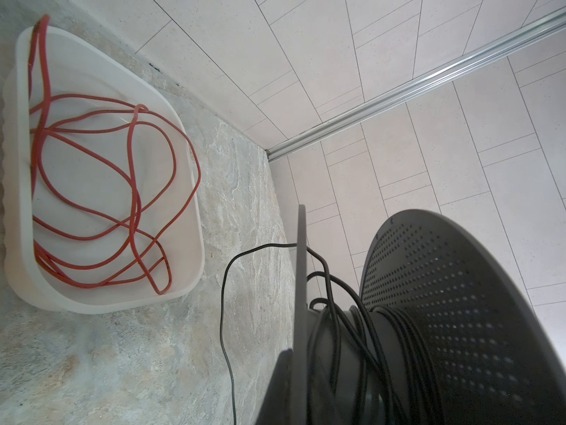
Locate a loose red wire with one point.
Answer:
(113,177)

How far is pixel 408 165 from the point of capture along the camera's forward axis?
2.216 ft

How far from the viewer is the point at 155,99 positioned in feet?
1.049

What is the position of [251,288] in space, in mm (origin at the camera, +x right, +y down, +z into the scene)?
(-65, 149, 488)

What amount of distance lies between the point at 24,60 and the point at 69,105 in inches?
3.32

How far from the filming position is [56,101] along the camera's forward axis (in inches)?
10.56

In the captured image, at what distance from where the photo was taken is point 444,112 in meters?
0.649

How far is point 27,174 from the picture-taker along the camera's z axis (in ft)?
0.580

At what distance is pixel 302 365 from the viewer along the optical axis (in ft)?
0.230

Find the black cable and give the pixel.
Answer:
(337,332)

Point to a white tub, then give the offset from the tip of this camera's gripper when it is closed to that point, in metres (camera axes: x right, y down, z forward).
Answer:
[194,221], offset (-0.118, -0.044, 0.223)

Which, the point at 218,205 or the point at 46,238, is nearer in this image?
the point at 46,238

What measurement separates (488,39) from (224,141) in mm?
680

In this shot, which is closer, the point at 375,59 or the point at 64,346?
the point at 64,346

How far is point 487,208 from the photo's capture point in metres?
0.594

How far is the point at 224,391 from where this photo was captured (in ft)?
1.139

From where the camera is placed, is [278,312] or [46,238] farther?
[278,312]

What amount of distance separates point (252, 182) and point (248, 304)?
0.291 m

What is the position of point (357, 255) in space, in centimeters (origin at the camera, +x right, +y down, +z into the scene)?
(22.5, 12.6, 70.6)

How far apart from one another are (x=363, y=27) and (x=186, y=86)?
1.224 feet
